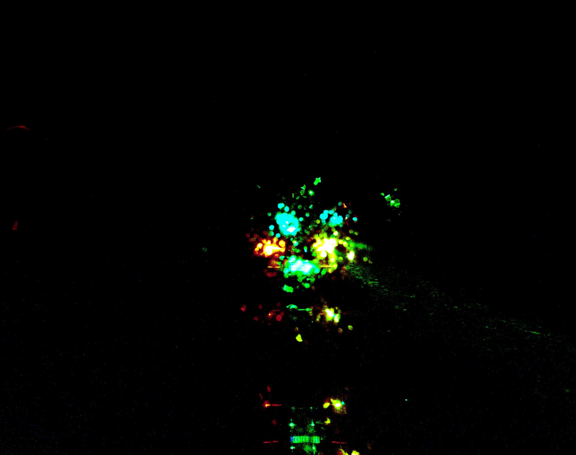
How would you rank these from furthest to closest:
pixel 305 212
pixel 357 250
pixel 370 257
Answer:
1. pixel 305 212
2. pixel 357 250
3. pixel 370 257

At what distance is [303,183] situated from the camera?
52.1 meters

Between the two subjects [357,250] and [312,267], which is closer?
[312,267]

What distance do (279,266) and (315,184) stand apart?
155 ft

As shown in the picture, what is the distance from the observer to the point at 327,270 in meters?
4.93

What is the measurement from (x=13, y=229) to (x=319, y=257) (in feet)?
45.9

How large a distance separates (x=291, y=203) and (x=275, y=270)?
45545 millimetres

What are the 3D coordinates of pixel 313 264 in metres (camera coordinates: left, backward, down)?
(-0.48, -4.91, 0.85)

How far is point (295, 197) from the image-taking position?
5003 centimetres

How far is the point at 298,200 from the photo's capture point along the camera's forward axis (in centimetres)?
4978

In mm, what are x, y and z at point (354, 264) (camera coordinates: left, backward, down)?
(-2276, -7833, 1378)

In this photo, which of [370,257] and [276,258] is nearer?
[276,258]

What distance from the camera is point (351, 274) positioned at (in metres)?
6.61

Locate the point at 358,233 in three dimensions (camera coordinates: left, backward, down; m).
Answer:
(-3.93, -12.83, 0.40)

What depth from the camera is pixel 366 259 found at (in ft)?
28.7

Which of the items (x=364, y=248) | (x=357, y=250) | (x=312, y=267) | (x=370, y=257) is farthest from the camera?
(x=357, y=250)

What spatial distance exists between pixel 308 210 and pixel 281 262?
44.6 meters

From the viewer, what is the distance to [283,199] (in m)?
50.6

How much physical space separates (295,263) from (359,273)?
2.53m

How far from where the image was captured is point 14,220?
33.3 feet

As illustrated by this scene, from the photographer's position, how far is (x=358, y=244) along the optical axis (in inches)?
477

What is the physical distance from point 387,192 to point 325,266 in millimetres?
15683

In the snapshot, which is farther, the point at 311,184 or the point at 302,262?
the point at 311,184
